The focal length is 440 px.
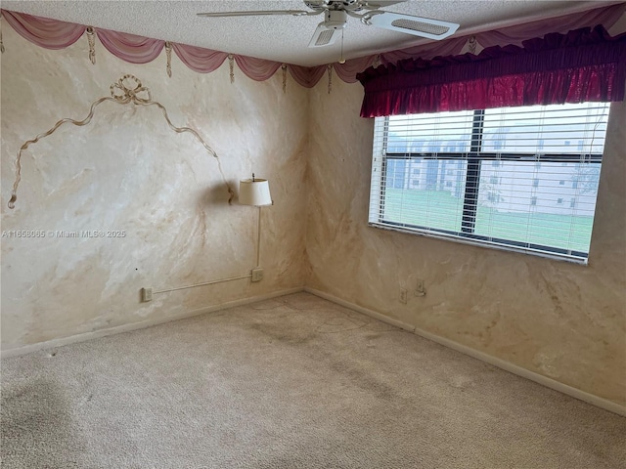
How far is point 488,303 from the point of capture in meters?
3.07

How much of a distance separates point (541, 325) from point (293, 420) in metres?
1.69

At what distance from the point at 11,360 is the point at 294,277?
96.9 inches

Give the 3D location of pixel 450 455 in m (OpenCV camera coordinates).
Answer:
(0.66, 1.07, 2.10)

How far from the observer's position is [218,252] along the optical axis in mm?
3896

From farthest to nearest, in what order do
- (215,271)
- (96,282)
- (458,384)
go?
(215,271) > (96,282) > (458,384)

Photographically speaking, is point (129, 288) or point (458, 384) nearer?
point (458, 384)

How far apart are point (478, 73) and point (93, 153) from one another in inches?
107

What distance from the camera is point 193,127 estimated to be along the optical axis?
355 cm

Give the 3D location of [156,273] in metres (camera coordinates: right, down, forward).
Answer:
(-1.28, 0.32, 3.56)

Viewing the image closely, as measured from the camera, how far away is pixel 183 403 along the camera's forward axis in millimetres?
2473

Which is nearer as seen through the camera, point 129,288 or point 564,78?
point 564,78

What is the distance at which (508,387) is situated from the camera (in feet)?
9.04

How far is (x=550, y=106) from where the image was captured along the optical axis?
2.66m

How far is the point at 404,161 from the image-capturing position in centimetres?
355

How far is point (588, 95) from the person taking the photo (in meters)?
2.42

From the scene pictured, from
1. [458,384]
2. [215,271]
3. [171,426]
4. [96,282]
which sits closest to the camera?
[171,426]

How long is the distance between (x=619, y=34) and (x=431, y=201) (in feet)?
4.95

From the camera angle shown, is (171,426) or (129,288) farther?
(129,288)

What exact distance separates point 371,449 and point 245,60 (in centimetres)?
313

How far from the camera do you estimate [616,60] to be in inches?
91.1

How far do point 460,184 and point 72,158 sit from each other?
2751 mm

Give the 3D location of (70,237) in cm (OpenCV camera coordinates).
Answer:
(-173, 2, 311)
